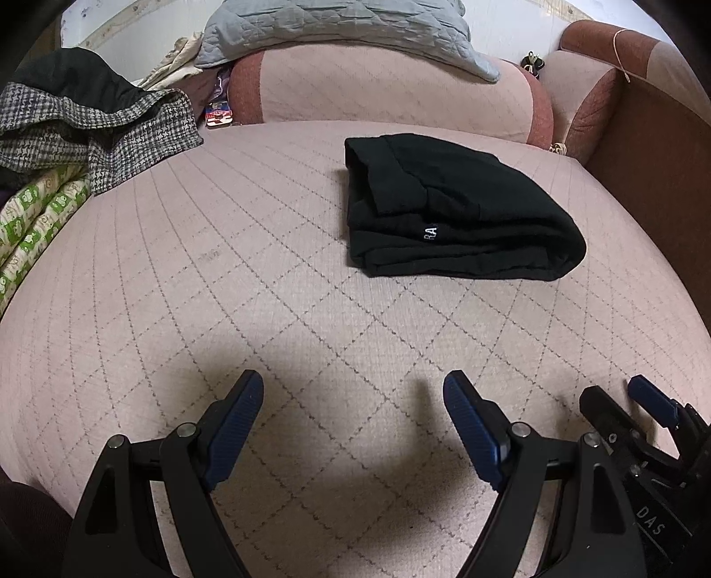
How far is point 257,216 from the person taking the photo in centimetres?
23.5

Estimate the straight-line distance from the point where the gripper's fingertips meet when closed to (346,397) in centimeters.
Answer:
1.6

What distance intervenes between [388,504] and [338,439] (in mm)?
40

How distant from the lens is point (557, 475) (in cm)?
5.3

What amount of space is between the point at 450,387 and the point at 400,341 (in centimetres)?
5.4

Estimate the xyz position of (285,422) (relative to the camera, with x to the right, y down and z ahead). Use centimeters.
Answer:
(-3.4, 6.1, 12.3)

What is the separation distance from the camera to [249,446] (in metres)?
0.11

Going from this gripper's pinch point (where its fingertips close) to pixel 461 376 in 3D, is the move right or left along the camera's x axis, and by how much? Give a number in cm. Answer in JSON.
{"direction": "right", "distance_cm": 4.6}

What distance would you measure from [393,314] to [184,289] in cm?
15.3

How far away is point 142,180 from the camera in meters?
0.31

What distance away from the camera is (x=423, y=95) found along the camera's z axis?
449 mm

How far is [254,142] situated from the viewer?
1.223 feet

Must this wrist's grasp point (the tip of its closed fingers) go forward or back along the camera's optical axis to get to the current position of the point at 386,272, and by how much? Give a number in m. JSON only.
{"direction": "forward", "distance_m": 0.058}

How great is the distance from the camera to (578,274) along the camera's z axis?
20.5 centimetres

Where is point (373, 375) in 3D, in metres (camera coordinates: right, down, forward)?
(0.010, 0.041, 0.143)

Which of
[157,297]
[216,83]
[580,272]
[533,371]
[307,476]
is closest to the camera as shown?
[307,476]

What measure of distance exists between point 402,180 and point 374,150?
0.06 m

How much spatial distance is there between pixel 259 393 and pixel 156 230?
9.06 inches

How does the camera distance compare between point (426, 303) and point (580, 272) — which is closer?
point (426, 303)

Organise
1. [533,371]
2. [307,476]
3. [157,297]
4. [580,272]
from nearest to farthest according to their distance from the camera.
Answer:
[307,476] → [533,371] → [157,297] → [580,272]

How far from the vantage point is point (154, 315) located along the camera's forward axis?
0.16 m

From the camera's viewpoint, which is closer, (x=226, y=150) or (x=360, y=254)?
(x=360, y=254)

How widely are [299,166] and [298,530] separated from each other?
13.55 inches

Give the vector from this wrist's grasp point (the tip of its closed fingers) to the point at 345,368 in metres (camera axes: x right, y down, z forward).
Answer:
(-0.004, 0.003, 0.015)

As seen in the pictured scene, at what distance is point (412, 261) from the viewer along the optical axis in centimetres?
18.7

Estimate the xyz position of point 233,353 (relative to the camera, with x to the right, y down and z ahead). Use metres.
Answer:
(-0.070, 0.032, 0.147)

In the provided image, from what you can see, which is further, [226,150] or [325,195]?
[226,150]
